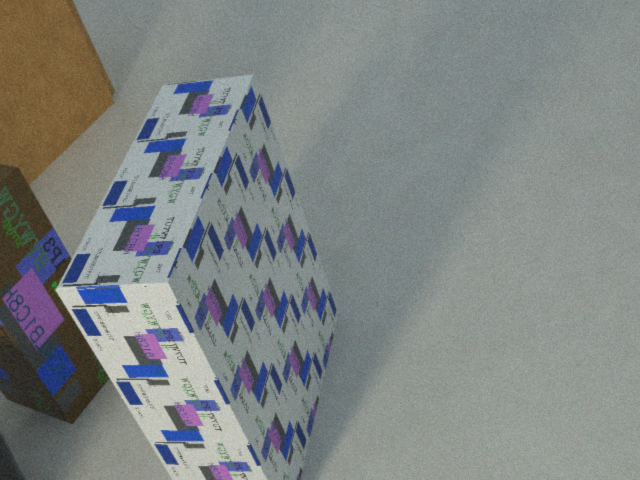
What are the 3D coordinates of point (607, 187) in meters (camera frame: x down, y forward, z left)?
(-0.040, 0.737, -0.221)

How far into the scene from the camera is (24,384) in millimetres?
686

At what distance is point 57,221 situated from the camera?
89.1 cm

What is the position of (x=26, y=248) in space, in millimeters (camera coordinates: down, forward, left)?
(6, 630, 193)

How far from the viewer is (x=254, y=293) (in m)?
0.553

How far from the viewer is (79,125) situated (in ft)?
3.253

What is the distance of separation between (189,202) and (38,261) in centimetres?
19.4

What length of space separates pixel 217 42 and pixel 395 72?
24.0cm

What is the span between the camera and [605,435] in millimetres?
578

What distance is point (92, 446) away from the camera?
0.675 metres

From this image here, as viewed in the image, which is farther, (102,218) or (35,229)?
(35,229)

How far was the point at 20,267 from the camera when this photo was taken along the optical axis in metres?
0.629

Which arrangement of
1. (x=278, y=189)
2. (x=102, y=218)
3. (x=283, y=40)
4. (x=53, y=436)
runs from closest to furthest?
(x=102, y=218) → (x=278, y=189) → (x=53, y=436) → (x=283, y=40)

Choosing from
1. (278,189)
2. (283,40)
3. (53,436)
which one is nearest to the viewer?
(278,189)

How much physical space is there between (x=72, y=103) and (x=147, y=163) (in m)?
0.484

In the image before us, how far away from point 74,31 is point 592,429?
0.649m

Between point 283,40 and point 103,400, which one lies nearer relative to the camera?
point 103,400

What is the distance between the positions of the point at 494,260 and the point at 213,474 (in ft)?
0.889

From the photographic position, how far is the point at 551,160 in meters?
0.777

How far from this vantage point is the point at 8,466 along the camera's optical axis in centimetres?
62.0

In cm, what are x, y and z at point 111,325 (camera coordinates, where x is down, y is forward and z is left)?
(4.3, 48.1, 10.5)

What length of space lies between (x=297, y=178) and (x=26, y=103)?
288mm

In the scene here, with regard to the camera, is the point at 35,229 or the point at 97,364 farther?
the point at 97,364
